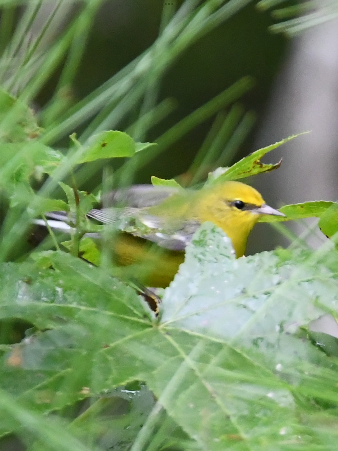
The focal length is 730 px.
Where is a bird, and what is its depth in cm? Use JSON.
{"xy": [168, 224], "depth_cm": 33.8}
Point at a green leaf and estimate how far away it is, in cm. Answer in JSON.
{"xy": [253, 163], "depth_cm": 29.1}
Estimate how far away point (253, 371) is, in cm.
24.0
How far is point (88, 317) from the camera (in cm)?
24.9
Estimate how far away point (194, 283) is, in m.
0.26
